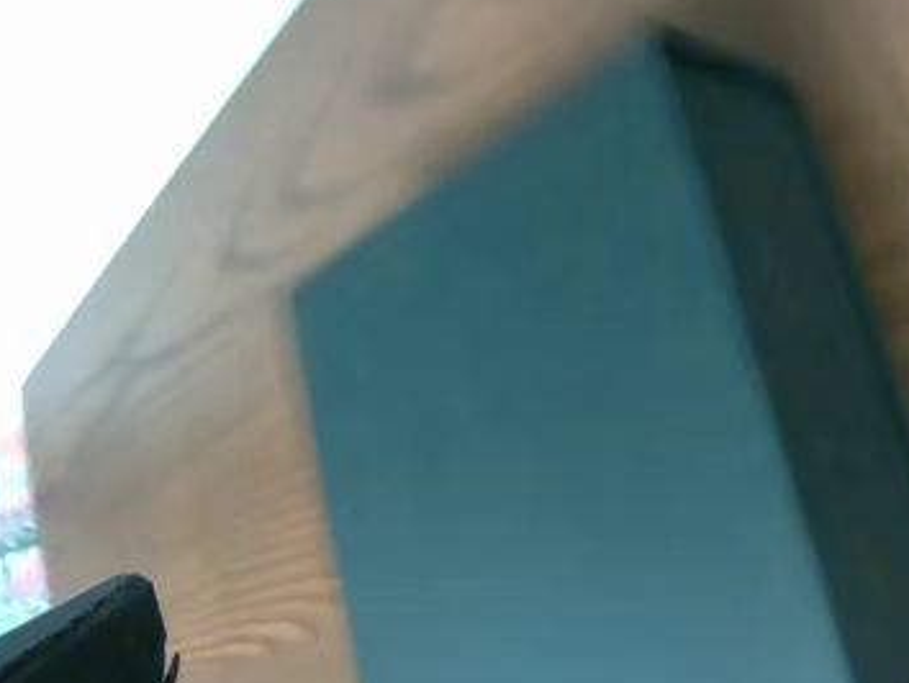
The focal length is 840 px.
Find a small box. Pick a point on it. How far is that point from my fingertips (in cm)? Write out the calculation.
Where the fingertips would meet: pixel (553, 641), depth: about 9.5 cm
Small box: pixel (645, 561), depth: about 21.6 cm
Forward = object depth - fingertip depth = 21.6 - 9.5 = 12.1 cm
Right of the fingertips: about 2.4 cm
Down from the fingertips: about 2.4 cm
Distance = sqrt(forward^2 + right^2 + down^2) = sqrt(12.1^2 + 2.4^2 + 2.4^2) = 12.6 cm
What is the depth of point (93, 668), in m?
0.084
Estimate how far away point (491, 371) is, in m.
0.253
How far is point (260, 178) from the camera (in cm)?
50.7
